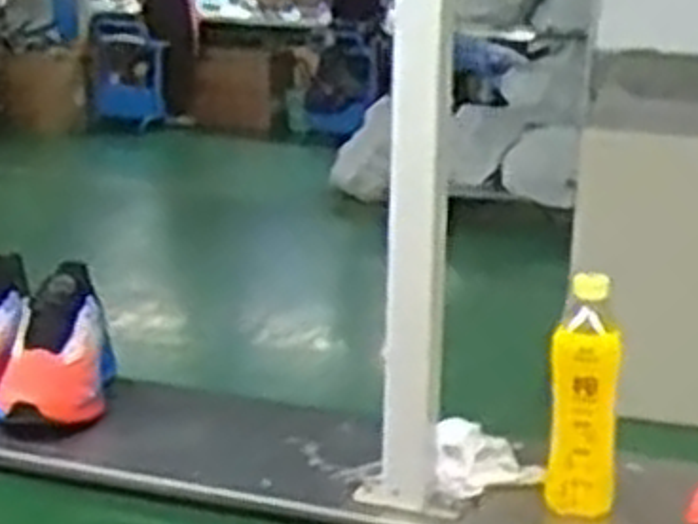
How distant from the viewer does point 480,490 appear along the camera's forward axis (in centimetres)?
124.2

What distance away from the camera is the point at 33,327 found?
1446mm

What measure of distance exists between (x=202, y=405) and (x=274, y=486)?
0.863 feet

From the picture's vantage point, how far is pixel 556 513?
3.943 feet

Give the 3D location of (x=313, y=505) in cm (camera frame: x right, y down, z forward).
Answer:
(-3.2, 22.8, 124.4)

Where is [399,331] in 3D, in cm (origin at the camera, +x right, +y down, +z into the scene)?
(4.5, 6.2, 118.6)

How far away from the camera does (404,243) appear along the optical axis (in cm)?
116.7

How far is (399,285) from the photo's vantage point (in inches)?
46.26

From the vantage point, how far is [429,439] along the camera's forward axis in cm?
121.7

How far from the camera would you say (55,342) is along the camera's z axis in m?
1.415

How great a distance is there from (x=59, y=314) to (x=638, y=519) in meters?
0.651

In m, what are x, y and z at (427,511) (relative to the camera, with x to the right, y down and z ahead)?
(0.072, 0.226, 1.204)

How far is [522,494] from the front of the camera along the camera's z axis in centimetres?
122.6

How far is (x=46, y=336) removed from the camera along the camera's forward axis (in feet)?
4.671
